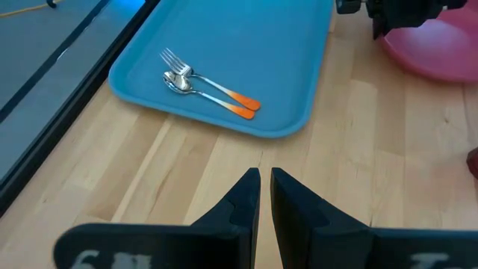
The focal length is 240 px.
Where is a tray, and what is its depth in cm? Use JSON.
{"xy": [249, 42], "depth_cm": 48.2}
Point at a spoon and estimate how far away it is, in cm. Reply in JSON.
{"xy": [176, 81], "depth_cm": 41.3}
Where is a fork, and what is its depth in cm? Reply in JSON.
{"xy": [180, 67], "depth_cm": 44.7}
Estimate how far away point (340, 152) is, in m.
0.372
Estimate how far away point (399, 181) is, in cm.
35.0
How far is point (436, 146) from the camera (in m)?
0.376
